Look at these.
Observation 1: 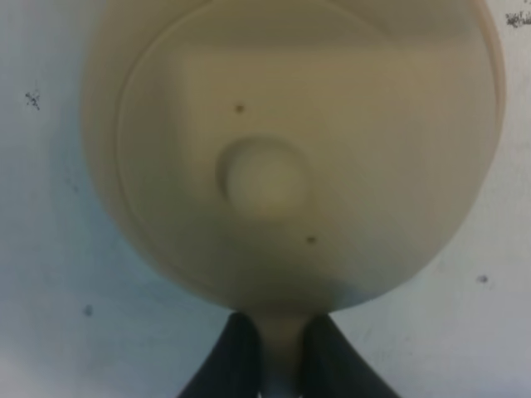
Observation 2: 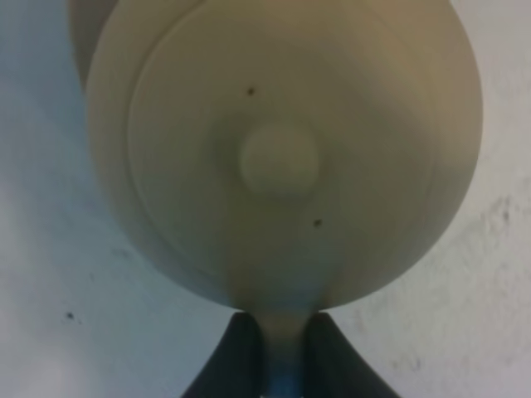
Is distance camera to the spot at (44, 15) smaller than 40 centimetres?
Yep
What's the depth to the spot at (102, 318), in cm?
The spot at (102, 318) sits about 20.1 centimetres away.
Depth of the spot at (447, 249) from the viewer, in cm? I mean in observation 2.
18.7 centimetres.
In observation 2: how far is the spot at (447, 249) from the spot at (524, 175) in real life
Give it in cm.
I'd say 3.7 centimetres.
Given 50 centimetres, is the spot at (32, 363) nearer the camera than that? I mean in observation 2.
Yep
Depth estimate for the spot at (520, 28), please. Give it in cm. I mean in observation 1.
Maybe 13.5 centimetres.
